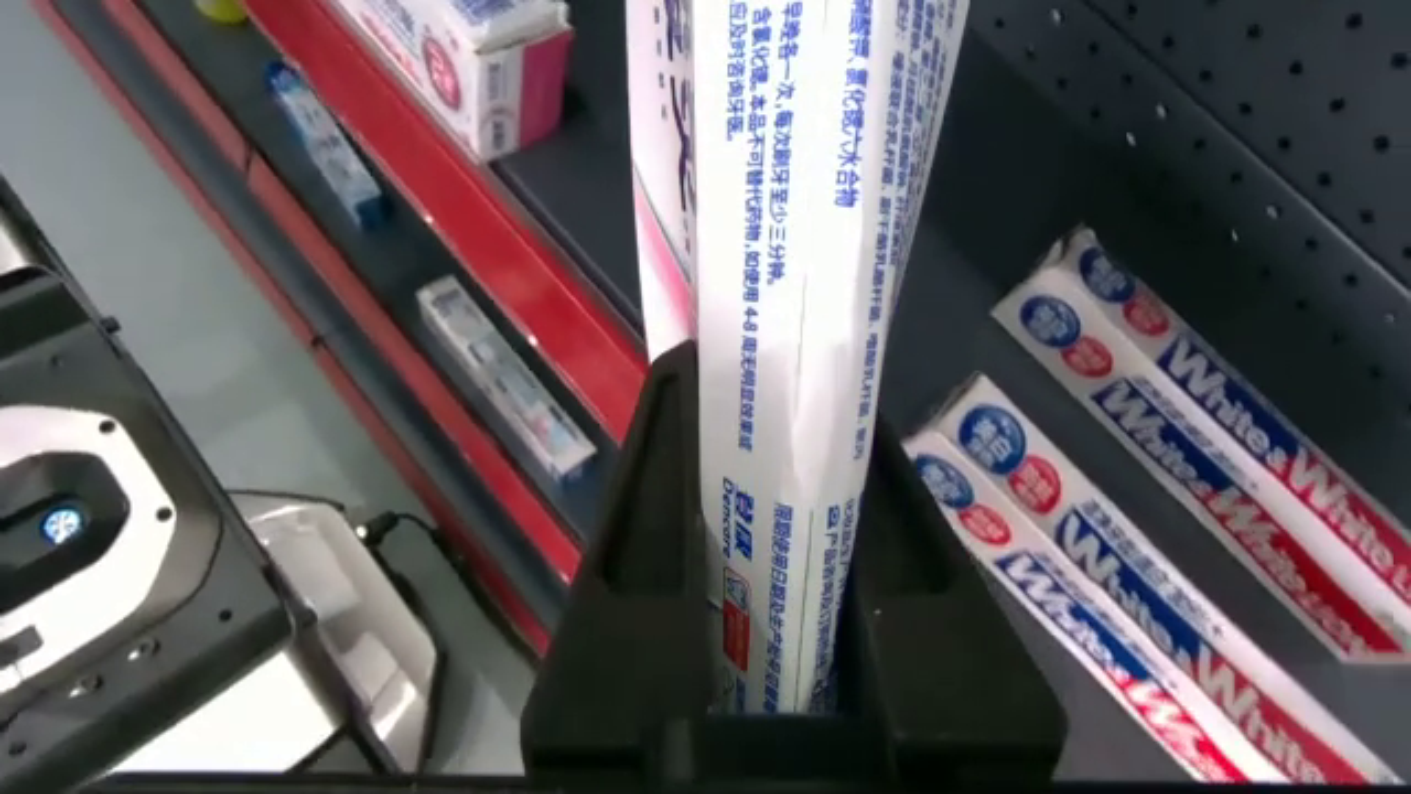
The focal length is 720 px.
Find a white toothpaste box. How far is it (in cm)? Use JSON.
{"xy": [1129, 360], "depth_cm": 29.6}
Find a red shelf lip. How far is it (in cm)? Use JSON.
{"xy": [532, 283], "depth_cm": 30.6}
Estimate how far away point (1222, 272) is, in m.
0.380
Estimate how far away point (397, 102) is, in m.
0.315
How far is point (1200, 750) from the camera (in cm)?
25.9
